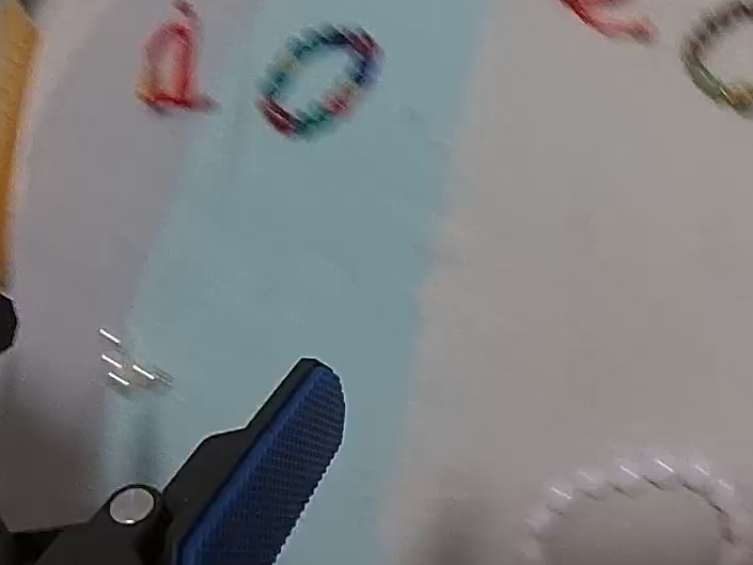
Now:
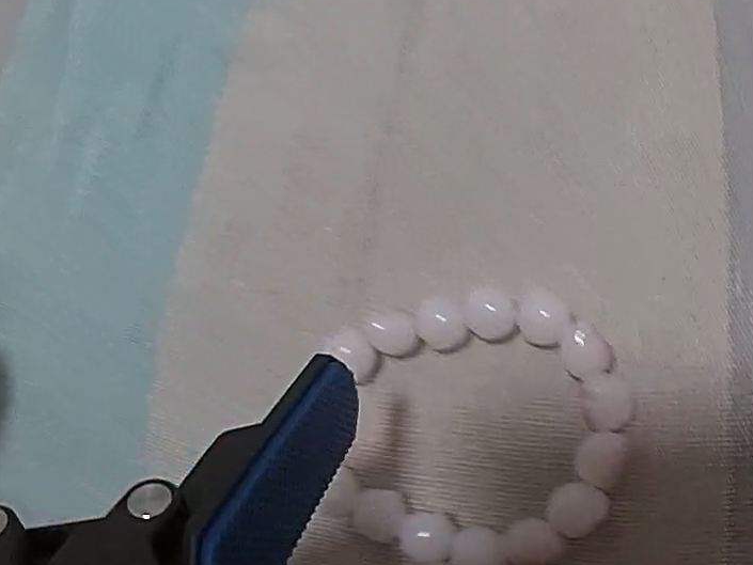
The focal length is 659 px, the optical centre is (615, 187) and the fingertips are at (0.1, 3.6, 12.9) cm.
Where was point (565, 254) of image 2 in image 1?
[708, 426]
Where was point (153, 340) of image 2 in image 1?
[384, 478]
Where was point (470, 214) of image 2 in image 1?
[641, 398]
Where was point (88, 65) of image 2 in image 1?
[272, 230]
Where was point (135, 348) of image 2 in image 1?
[364, 482]
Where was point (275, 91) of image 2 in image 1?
[473, 289]
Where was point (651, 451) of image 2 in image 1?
out of view
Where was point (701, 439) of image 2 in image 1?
out of view
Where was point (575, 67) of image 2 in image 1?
[710, 293]
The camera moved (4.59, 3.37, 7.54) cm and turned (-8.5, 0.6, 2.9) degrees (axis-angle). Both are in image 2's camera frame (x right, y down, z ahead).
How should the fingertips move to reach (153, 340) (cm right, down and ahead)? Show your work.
In image 1: (384, 478)
Lens distortion: too large to triangulate
Estimated depth: about 14.7 cm
Right of the camera: about -12.9 cm
Down from the camera: about 4.3 cm
From the fingertips = (right, down, depth) - fingertips = (-12.9, 4.3, 14.7) - (0.1, 3.6, 12.9) = (-13.0, 0.7, 1.8) cm
If I closed now, would that point be between the fingertips? no
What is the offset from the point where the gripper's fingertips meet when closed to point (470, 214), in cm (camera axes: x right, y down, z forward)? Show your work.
In image 1: (641, 398)
Lens distortion: small
With the camera's turn undone = (641, 398) rotated by (8.5, -0.6, -2.9) degrees = (641, 293)
Shift in x = 641 - 470 = 171 px
Pixels from centre = 641 - 615 = 26 px
Depth = (focal length * move right - pixels from centre * move ahead) / shift = (659 * 4.59 - 26 * 7.54) / 171 = (3024.81 - 196.04) / 171 = 2828.77 / 171 = 16.5 cm
Right of the camera = (x - centre x) * depth / focal length = (470 - 615) * 16.5 / 659 = -3.6 cm
Down from the camera = (y - centre y) * depth / focal length = (214 - 187) * 16.5 / 659 = 0.7 cm
From the fingertips = (right, down, depth) - fingertips = (-3.6, 0.7, 16.5) - (0.1, 3.6, 12.9) = (-3.7, -2.9, 3.6) cm
If I closed now, would that point be between the fingertips? no
